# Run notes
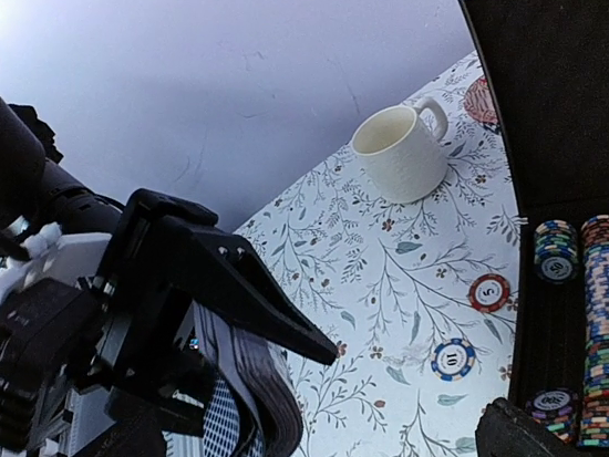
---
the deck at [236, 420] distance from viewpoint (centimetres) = 11
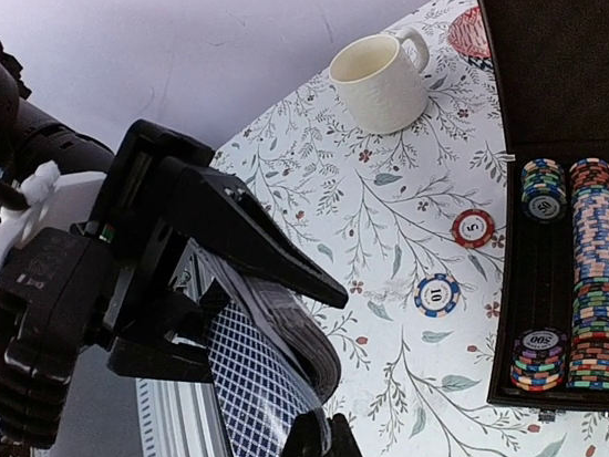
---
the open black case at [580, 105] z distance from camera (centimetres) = 25
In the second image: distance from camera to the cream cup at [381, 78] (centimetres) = 37
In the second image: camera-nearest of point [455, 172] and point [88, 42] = point [455, 172]
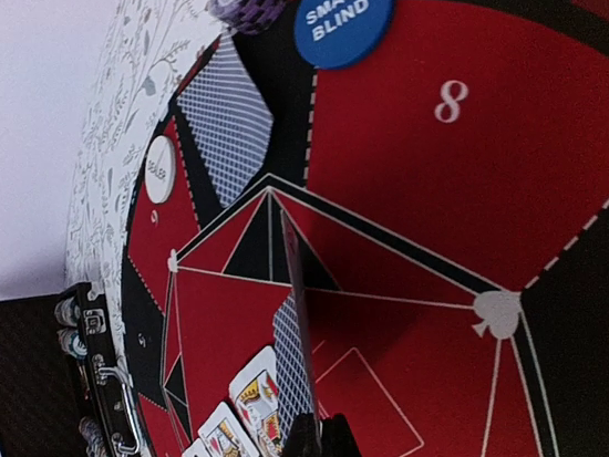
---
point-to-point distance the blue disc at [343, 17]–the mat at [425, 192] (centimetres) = 7
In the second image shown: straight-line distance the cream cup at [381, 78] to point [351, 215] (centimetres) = 15
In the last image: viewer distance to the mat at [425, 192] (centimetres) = 11
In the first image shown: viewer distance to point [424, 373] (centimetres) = 31
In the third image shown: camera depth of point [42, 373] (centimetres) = 49
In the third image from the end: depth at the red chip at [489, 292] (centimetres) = 32
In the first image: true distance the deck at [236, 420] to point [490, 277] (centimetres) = 29
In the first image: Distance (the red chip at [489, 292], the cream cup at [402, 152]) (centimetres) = 18
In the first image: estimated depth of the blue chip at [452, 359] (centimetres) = 30
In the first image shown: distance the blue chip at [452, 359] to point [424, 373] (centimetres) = 3
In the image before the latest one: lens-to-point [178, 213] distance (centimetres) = 12
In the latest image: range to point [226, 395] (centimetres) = 20
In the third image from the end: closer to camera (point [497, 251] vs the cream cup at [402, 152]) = point [497, 251]
